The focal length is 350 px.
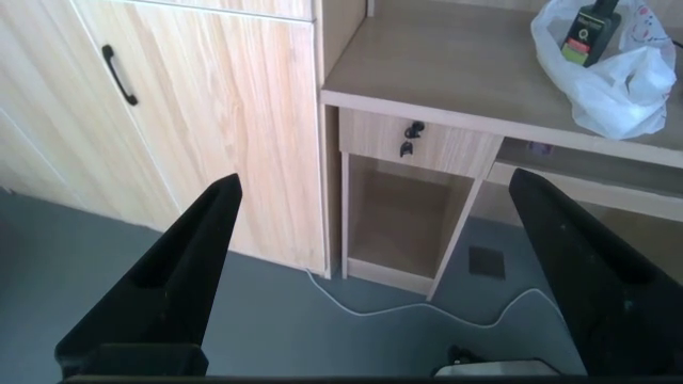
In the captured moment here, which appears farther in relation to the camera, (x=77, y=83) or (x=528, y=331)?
(x=528, y=331)

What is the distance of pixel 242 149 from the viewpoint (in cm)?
71.3

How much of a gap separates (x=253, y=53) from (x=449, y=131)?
0.335 meters

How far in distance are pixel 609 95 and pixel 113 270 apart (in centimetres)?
121.4

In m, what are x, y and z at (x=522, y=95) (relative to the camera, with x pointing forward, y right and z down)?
(0.568, 0.293, -0.169)

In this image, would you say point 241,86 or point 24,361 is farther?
point 24,361

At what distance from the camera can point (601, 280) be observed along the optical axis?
0.085 metres

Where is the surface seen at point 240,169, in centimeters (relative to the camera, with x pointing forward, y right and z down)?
(75.5, -21.4, -6.6)

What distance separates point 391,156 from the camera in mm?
639

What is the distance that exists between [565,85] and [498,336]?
27.14 inches

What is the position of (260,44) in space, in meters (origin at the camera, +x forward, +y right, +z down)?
(0.537, -0.122, -0.237)

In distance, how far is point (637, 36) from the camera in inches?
22.34

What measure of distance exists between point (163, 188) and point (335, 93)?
55.7 centimetres

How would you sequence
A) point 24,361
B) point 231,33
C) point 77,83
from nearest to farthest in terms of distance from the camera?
point 231,33 < point 77,83 < point 24,361

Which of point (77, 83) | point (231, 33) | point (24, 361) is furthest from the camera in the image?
point (24, 361)

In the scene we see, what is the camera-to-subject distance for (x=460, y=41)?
678mm

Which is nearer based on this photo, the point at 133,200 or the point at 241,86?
the point at 241,86

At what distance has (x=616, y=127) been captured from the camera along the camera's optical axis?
1.565 ft

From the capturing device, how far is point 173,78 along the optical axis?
0.627m

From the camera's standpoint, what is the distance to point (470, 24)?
725 mm

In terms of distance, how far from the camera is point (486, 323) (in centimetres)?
96.8

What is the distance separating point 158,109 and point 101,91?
12.0 centimetres

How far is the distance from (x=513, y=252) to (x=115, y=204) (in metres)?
1.198
